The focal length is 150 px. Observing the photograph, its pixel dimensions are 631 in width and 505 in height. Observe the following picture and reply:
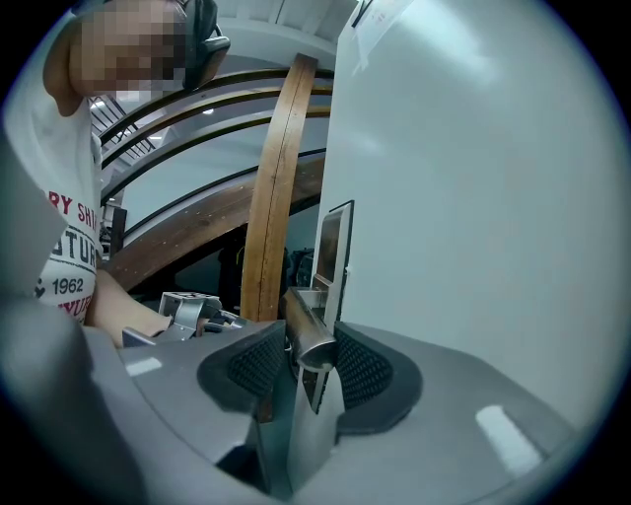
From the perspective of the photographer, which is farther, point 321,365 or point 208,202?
point 208,202

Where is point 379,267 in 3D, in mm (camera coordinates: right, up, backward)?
(59, -15, -129)

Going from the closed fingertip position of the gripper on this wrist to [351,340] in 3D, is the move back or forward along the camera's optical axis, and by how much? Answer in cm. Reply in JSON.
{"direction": "back", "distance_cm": 3.2}

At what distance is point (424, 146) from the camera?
8.7cm

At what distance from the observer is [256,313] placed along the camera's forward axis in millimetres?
547

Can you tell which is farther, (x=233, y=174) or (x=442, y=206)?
(x=233, y=174)

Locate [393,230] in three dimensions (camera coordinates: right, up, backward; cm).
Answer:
(6.7, 1.8, -11.6)

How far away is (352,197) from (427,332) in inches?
6.39

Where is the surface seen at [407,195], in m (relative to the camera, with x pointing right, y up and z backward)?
(0.075, 0.045, -0.104)

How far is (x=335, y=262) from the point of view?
180mm

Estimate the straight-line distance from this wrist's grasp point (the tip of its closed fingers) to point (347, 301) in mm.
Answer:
76

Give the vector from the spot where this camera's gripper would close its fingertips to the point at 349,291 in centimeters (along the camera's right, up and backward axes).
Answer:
(4.7, 0.7, -6.0)

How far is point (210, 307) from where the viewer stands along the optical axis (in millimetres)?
174

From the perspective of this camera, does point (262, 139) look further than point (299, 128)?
Yes

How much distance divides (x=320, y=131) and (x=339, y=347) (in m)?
2.65

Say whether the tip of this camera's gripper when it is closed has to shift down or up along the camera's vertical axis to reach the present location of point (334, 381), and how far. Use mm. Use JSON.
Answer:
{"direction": "down", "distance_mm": 121}

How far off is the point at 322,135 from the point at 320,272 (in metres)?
2.51

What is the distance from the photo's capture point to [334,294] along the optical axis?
178 millimetres

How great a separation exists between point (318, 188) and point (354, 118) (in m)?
0.61

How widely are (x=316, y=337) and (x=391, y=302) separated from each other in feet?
0.22

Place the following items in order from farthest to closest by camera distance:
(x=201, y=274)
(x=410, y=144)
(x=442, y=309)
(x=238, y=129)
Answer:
(x=201, y=274)
(x=238, y=129)
(x=410, y=144)
(x=442, y=309)

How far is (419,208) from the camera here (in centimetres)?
9.4

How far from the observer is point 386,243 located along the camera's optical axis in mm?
123

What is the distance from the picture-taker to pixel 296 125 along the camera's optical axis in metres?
0.56

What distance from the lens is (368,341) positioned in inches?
2.64

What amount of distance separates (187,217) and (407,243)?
80.7cm

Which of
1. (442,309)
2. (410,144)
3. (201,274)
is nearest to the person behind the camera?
(442,309)
